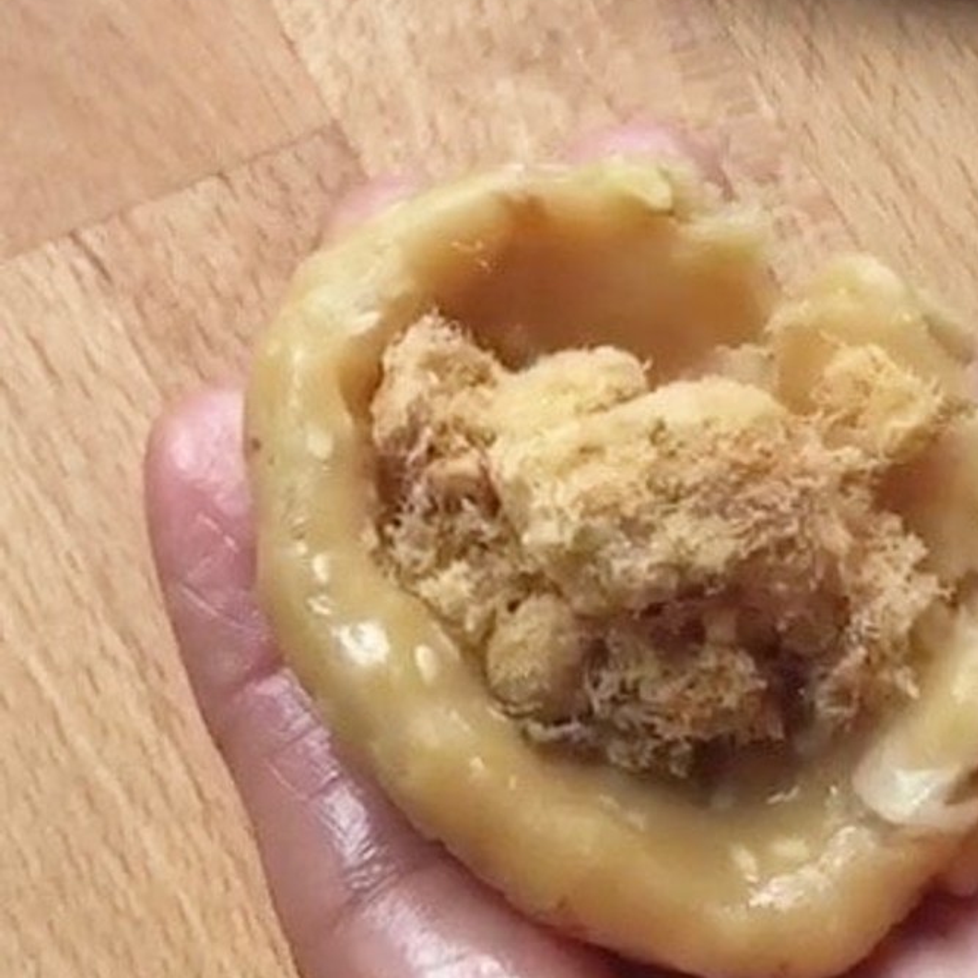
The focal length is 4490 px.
(1) The length of the chicken floss filling is what (meters)?
Solution: 0.050 m
(2) How far off is the chicken floss filling from whoever took this picture (meters)?
Solution: 0.376 m
